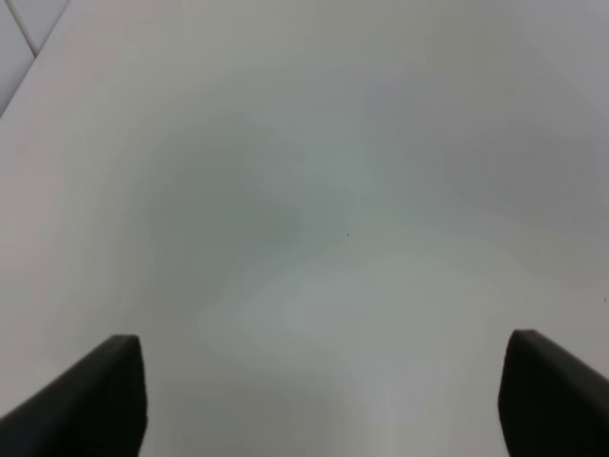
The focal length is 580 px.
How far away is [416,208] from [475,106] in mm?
124

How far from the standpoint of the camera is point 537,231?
0.408 m

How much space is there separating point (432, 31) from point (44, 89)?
1.179 ft

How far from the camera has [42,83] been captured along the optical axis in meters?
0.527

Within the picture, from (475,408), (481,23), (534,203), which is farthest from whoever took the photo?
(481,23)

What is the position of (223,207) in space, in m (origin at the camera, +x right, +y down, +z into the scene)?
(-0.060, -0.014, 0.432)

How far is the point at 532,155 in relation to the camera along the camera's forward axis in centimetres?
45.2

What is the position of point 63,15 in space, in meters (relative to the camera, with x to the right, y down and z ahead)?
(-0.242, -0.211, 0.590)

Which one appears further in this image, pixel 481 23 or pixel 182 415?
pixel 481 23

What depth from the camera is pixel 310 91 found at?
19.95 inches

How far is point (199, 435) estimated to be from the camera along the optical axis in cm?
33.1

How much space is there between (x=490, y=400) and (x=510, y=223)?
0.437 feet

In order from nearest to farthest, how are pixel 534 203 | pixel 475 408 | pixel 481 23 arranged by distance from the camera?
pixel 475 408 < pixel 534 203 < pixel 481 23

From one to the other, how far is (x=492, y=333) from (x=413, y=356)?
0.173ft

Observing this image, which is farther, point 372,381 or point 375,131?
point 375,131

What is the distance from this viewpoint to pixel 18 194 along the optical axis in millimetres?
447

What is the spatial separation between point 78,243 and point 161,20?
0.888 feet

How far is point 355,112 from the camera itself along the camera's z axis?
48.9 cm

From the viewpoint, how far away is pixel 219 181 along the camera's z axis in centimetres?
44.8

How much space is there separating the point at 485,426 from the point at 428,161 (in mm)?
204

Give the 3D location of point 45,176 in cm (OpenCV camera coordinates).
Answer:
(-20.2, -3.8, 45.7)

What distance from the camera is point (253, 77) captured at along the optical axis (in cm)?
52.1

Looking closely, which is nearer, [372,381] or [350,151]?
[372,381]
